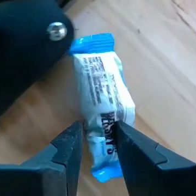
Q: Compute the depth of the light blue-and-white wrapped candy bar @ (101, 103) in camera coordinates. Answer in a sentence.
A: The light blue-and-white wrapped candy bar @ (101, 103) lies at roughly 4.0 inches from the camera.
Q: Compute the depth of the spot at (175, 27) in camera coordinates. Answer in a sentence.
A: The spot at (175, 27) lies at roughly 4.8 inches from the camera.
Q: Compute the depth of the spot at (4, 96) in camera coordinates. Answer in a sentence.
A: The spot at (4, 96) lies at roughly 4.0 inches from the camera.
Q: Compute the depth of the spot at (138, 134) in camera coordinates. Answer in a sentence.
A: The spot at (138, 134) lies at roughly 3.4 inches from the camera.
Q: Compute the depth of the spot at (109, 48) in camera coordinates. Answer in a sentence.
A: The spot at (109, 48) lies at roughly 4.4 inches from the camera.
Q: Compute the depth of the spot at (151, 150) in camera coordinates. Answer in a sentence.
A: The spot at (151, 150) lies at roughly 2.8 inches from the camera.
